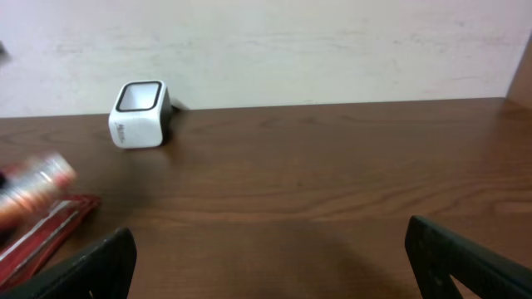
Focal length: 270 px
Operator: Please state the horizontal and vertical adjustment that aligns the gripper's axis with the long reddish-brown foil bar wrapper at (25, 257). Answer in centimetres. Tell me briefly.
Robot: Move the gripper 23.7 cm left and 13.7 cm down.
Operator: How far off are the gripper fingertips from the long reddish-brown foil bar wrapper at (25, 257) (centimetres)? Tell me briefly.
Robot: About 30.0 cm.
